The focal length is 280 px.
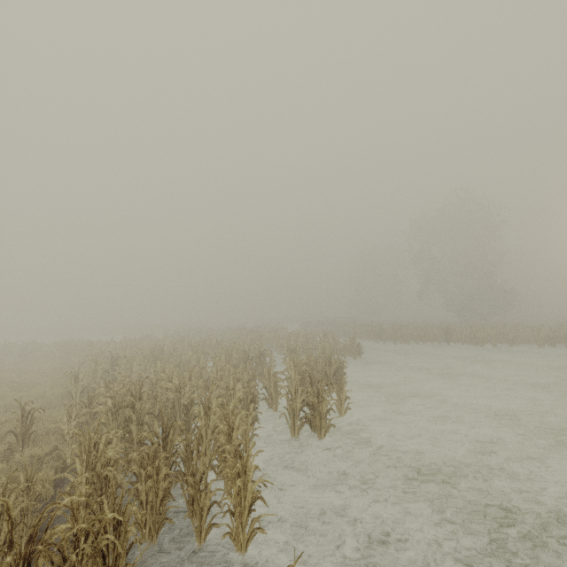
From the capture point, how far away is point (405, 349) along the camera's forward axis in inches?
958

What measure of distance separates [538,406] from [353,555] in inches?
418

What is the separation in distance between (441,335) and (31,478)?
3029 centimetres

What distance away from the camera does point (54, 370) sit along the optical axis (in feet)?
55.7

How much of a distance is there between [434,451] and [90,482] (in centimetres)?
806

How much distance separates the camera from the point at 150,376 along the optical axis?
43.4ft

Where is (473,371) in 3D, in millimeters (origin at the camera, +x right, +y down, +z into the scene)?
(10819, 5019, 16141)

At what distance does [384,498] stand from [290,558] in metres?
2.46

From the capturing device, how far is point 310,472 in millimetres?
6863

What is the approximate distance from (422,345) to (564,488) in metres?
21.5

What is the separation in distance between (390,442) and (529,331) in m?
23.5

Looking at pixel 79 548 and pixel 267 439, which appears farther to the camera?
pixel 267 439

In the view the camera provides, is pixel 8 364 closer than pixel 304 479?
No

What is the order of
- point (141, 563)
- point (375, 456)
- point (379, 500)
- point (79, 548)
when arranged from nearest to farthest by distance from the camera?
point (79, 548), point (141, 563), point (379, 500), point (375, 456)

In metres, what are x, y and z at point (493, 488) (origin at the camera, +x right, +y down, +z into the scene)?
(4.57, 4.47, 6.18)

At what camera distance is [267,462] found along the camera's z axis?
7.30 meters

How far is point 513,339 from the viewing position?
23078 millimetres

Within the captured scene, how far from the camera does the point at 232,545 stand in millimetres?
4750

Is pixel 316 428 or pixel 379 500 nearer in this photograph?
pixel 379 500

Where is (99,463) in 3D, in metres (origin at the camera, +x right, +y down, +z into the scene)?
(-3.08, 3.02, 4.75)

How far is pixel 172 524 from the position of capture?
5.23 meters

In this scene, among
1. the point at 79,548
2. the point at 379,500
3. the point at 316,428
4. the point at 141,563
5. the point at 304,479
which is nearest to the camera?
the point at 79,548

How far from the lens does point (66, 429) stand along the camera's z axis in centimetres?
728
